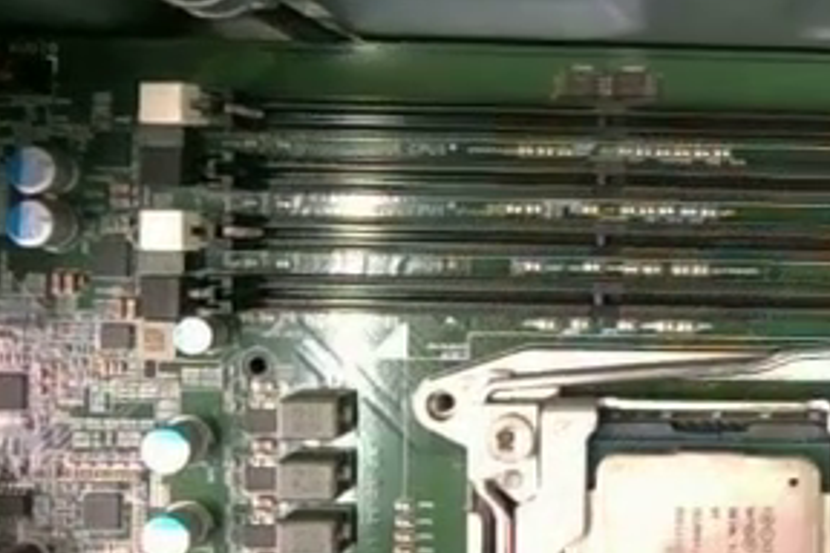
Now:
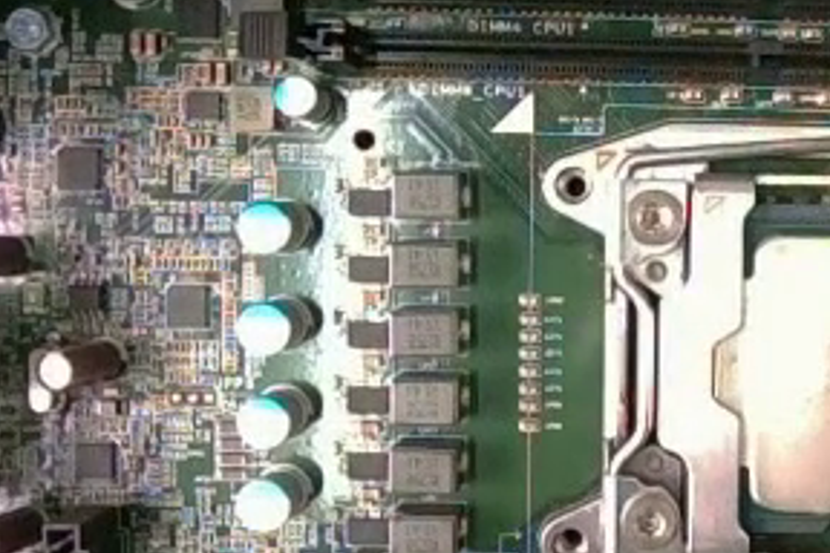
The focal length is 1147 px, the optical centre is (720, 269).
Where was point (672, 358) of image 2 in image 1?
out of view
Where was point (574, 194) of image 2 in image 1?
[443, 411]
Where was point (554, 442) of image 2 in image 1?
out of view
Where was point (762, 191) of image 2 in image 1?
[605, 411]
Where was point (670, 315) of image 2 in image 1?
[524, 521]
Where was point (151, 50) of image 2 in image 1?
[69, 288]
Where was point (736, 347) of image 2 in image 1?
[581, 550]
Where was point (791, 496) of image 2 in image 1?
out of view
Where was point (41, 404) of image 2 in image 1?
out of view
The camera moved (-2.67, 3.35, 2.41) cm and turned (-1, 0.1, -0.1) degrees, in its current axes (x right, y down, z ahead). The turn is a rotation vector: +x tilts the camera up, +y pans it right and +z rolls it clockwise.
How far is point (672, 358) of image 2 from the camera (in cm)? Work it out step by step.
Same point in image 1: out of view, so can't triangulate
Depth by eye ≈ 17.5 cm
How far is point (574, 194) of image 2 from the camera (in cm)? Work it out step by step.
Same point in image 1: (443, 411)
Lens distortion: small
With the camera's turn undone = (443, 411) rotated by (1, -0.1, 0.1) degrees = (441, 390)
Disparity in y = 390 - 194 = 196 px
Pixels from centre = 390 - 269 = 121 px
Depth = (focal length × move down - pixels from centre × move ahead) / disparity = (1147 × 3.35 - 121 × 2.41) / 196 = (3842.45 - 291.61) / 196 = 3550.84 / 196 = 18.1 cm
